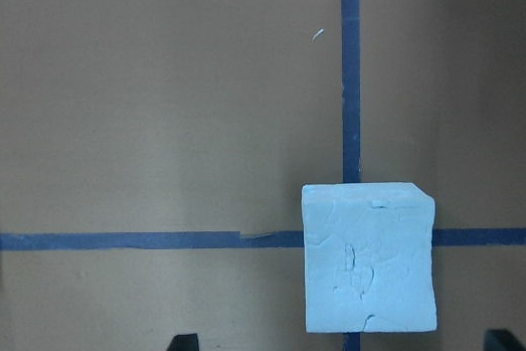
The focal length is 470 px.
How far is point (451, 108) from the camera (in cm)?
25.7
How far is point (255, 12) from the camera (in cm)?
25.5
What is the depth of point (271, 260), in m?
0.270
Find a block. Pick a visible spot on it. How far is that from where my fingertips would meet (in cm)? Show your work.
Where the fingertips would meet: at (338, 342), depth: about 16.0 cm
Block: at (367, 230), depth: about 20.6 cm
Forward = object depth - fingertip depth = 20.6 - 16.0 = 4.6 cm
Right of the fingertips: about 1.6 cm
Down from the fingertips: about -3.3 cm
Straight-line distance = sqrt(forward^2 + right^2 + down^2) = sqrt(4.6^2 + 1.6^2 + (-3.3)^2) = 5.9 cm
